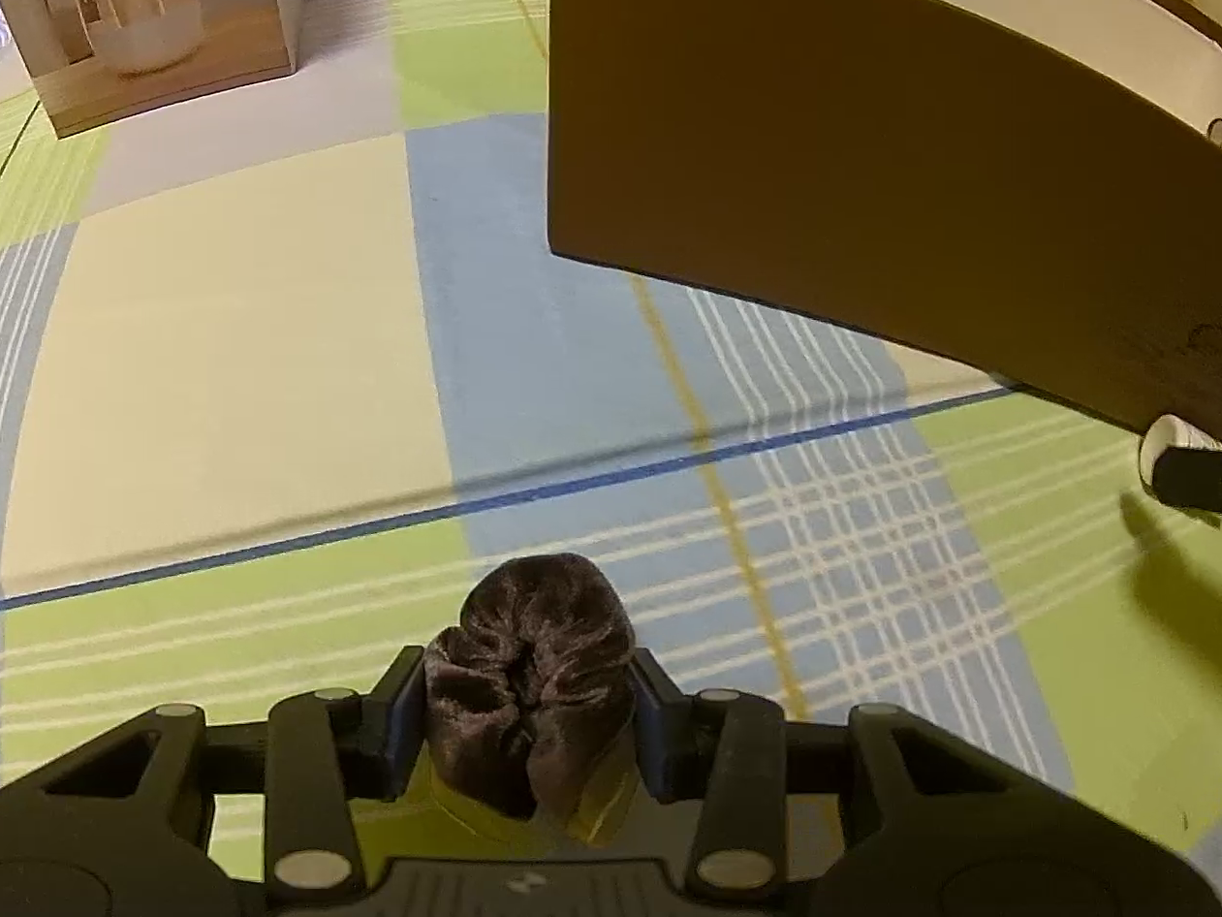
* **distance camera to the brown box located at (903, 111) (inches):** 5.8
* **the dark brown scrunchie located at (526, 684) breadth (inches):** 1.5
* **real distance the dark brown scrunchie located at (526, 684) to the brown box located at (903, 111) (inches):** 6.4
